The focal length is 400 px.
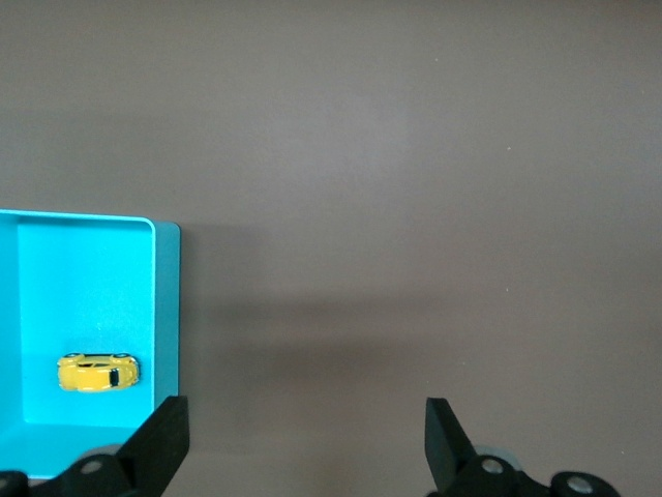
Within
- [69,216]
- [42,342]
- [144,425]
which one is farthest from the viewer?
[42,342]

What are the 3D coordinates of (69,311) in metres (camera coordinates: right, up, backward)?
(-0.374, -0.082, -0.562)

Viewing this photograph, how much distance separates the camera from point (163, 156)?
1.773 ft

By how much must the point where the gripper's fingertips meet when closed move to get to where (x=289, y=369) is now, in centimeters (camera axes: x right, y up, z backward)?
(-5.5, -10.5, -41.2)

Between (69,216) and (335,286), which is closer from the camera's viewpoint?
(69,216)

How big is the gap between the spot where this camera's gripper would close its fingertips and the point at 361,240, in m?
0.402

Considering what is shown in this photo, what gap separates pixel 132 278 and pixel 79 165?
0.553 feet

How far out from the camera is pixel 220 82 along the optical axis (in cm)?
53.0

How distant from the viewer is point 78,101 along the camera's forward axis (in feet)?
1.743

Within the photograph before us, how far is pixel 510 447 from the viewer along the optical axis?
23.37 inches

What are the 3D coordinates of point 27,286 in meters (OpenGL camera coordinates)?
(-0.430, -0.047, -0.556)

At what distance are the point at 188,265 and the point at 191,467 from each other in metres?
0.305

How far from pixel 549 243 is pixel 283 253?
372mm

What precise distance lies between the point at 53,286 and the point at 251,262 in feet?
0.923

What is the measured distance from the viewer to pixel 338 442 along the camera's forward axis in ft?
1.937

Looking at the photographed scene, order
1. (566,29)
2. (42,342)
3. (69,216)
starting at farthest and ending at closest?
(42,342)
(566,29)
(69,216)

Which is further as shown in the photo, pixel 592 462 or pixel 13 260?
pixel 592 462

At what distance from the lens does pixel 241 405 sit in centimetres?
58.3

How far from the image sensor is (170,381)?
0.532 m

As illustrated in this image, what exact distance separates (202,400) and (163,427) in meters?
0.499

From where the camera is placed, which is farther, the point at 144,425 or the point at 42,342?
the point at 42,342

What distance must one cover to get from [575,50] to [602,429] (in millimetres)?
541

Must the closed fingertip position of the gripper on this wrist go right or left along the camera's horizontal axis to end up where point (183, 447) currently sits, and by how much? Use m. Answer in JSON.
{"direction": "left", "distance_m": 0.045}

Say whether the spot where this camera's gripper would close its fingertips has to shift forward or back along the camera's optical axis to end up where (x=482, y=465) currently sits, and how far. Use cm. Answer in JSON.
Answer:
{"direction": "back", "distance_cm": 6.0}

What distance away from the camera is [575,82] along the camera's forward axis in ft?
1.750

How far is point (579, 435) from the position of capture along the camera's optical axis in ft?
1.944

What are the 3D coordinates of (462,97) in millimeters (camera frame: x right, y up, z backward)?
(172, 208, -535)
